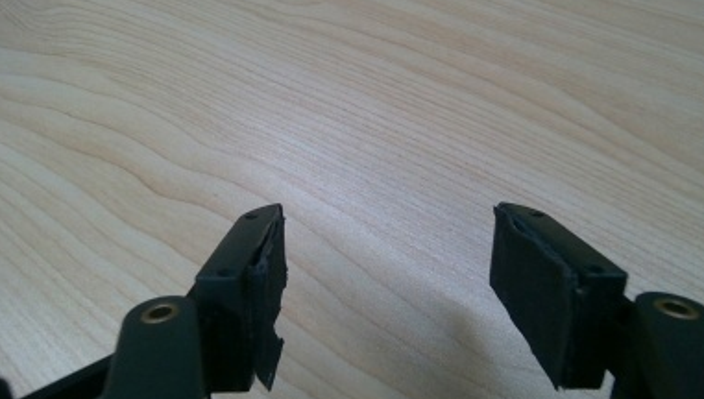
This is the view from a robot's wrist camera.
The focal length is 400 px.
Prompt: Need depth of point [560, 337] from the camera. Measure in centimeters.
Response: 7.1cm

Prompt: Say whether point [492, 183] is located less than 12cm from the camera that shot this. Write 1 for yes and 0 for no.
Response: 0

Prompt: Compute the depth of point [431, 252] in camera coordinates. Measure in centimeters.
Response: 13.7cm

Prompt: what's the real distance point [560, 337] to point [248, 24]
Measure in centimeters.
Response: 20.0cm

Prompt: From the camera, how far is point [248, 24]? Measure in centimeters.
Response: 20.8cm

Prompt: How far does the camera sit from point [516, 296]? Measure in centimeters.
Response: 8.8cm

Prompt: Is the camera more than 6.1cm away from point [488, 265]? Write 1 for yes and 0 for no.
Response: 1

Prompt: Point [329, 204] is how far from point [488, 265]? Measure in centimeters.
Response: 6.0cm

